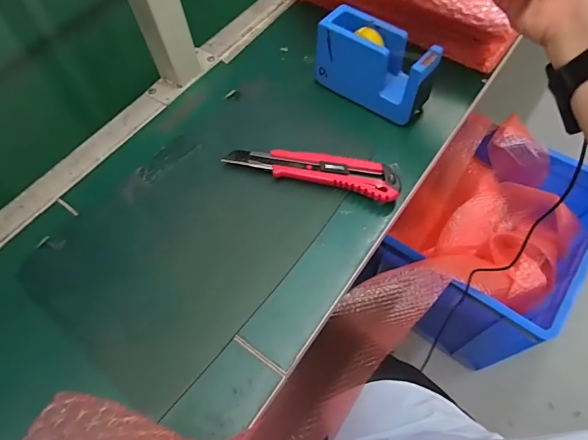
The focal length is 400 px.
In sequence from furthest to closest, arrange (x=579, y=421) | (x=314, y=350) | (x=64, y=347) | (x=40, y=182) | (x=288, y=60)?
(x=579, y=421) → (x=314, y=350) → (x=288, y=60) → (x=40, y=182) → (x=64, y=347)

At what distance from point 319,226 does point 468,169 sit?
680 millimetres

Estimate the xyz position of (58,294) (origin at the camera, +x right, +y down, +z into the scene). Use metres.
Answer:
(-0.218, 0.069, 0.371)

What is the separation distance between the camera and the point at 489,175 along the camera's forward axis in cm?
96.4

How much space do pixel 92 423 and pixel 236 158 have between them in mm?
279

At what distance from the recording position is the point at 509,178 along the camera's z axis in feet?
3.039

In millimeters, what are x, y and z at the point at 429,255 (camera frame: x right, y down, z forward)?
(296, 77, 877)

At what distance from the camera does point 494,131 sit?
0.927 meters

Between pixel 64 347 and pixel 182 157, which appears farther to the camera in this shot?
pixel 182 157

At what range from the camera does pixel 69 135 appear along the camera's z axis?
2.748ft

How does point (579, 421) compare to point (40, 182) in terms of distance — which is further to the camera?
point (579, 421)

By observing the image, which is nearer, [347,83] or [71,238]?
[71,238]

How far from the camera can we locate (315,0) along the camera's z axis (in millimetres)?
556

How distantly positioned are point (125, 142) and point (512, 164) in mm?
825

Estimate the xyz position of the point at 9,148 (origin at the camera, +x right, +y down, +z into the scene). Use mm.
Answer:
(-531, -134, 747)

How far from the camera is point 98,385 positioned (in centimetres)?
33.2

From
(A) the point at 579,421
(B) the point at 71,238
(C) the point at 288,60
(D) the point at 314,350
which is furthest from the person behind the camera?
(A) the point at 579,421

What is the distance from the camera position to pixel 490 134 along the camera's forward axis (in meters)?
0.928

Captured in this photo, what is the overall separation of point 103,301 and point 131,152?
0.555 ft

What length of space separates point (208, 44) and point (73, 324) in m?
0.384

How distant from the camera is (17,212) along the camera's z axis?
41.6cm

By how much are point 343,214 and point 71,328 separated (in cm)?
27.3

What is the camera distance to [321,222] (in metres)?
0.403
